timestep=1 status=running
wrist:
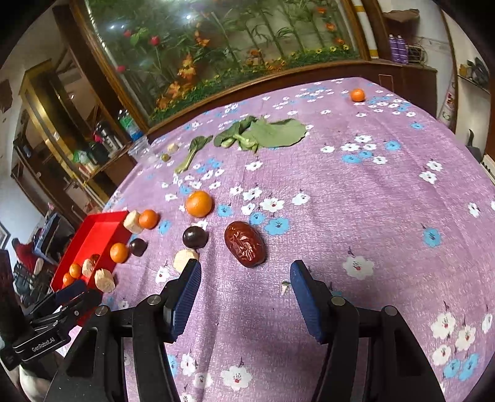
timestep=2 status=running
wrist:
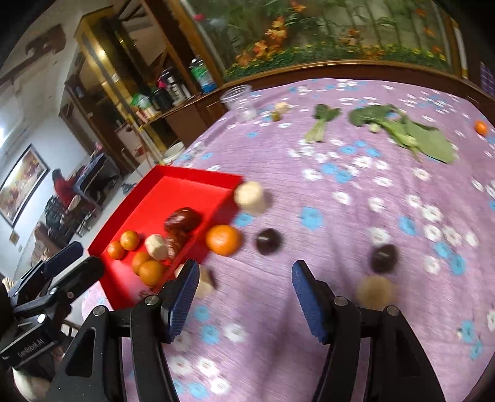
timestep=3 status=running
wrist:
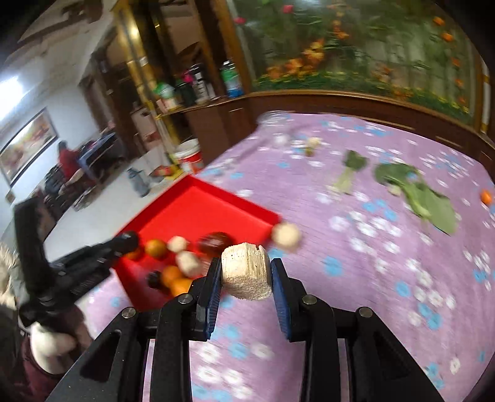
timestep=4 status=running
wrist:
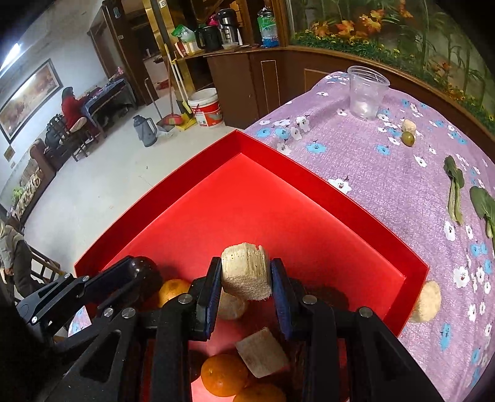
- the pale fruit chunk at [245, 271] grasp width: 26 mm
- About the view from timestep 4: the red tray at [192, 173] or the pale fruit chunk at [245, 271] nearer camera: the pale fruit chunk
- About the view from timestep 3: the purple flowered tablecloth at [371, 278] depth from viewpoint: 192 mm
